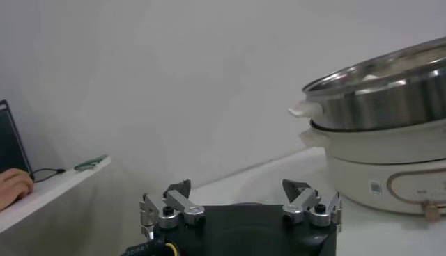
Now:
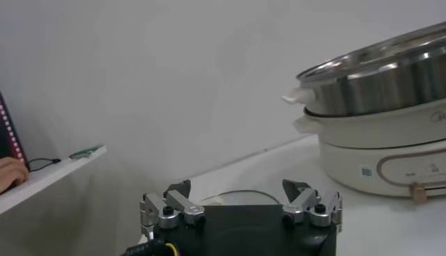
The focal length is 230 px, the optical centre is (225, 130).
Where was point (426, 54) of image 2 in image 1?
[436, 71]
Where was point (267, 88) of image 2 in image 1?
[272, 98]
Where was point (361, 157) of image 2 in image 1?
[370, 173]
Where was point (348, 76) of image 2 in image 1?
[356, 92]
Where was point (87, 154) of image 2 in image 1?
[92, 166]
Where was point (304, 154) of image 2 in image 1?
[310, 166]
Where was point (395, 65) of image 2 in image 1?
[404, 82]
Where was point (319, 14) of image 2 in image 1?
[323, 25]
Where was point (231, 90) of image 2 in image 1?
[236, 101]
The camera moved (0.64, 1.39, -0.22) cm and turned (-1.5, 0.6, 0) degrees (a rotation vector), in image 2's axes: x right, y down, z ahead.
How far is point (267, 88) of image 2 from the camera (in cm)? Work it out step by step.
Match in image 1: (272, 98)
Lens distortion: small
Without the rotation = (272, 98) rotated by (1.5, -0.6, 0) degrees = (270, 92)
Shift in y = 92 - 88 = 4 px, too small to triangulate
Depth by eye ≈ 71.5 cm
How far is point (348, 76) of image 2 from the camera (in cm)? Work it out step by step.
Match in image 1: (356, 92)
Lens distortion: small
Without the rotation = (356, 92) rotated by (1.5, -0.6, 0) degrees = (353, 86)
Shift in y = 86 - 76 = 10 px
Pixels from centre = 86 - 130 = -44 px
Depth = (focal length * move down - pixels from centre * move ahead) / shift = (230 * 1.39 - (-44) * (-0.22)) / 10 = (319.7 - 9.68) / 10 = 310.02 / 10 = 31.0 cm
